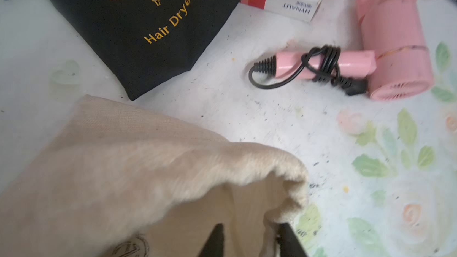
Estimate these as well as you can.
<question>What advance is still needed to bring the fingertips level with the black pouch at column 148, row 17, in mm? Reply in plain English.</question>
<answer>Looks like 234mm.</answer>
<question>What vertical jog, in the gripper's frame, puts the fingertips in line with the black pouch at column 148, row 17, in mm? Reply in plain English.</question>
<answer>102mm up relative to the gripper axis.</answer>
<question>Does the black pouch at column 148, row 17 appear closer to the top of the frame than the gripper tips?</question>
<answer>Yes.</answer>
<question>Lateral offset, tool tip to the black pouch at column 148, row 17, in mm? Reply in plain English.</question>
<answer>It comes to 146mm left.</answer>
